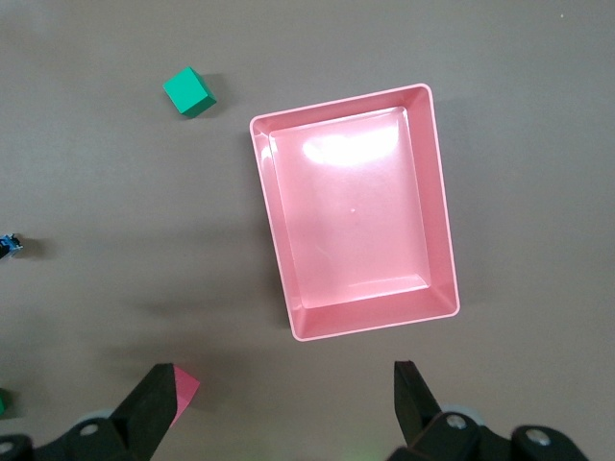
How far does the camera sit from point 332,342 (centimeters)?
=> 64.6 cm
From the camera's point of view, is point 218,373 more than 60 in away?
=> no
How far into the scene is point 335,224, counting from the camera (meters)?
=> 0.609 m
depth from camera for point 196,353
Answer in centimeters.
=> 66.0 cm
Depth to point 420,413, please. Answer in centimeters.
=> 11.3 cm
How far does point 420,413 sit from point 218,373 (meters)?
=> 0.619 m
